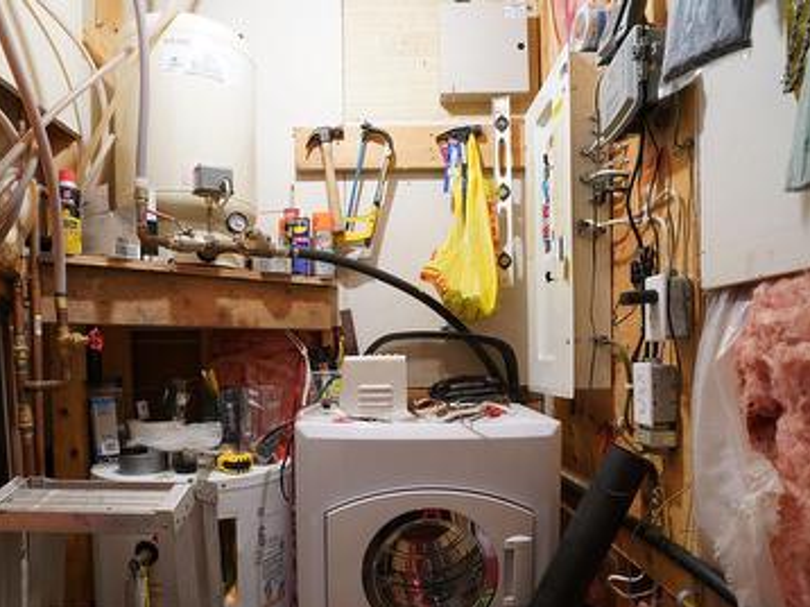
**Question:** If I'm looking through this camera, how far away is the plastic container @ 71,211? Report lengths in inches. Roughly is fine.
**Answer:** 57in

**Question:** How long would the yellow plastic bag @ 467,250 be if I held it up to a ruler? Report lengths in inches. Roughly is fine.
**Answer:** 20in

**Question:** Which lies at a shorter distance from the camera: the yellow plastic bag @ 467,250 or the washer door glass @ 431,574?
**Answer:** the washer door glass

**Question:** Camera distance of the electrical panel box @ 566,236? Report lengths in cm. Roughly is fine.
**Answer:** 141cm

